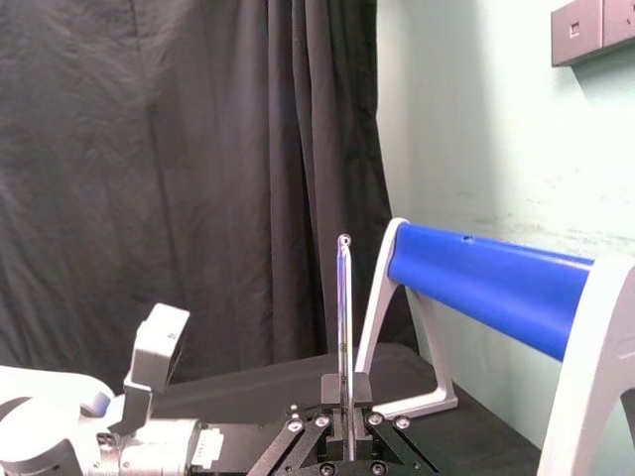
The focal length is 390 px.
What is the range offset of the spot at (600, 54) behind the spot at (51, 416)? Roughly is fine. Answer: 10 in
What is the range offset of the spot at (499, 210) behind the spot at (464, 279)? Roughly is fine. Answer: 20 in
What is the range offset of the spot at (131, 260) behind the spot at (557, 446)? Roughly is fine. Answer: 38 in
Report the point-to-point distance between the spot at (51, 416) and the spot at (131, 260). Roughly is fine. Answer: 38 in
What distance separates the spot at (30, 333) from the camera? Roughly is fine. Answer: 50 in
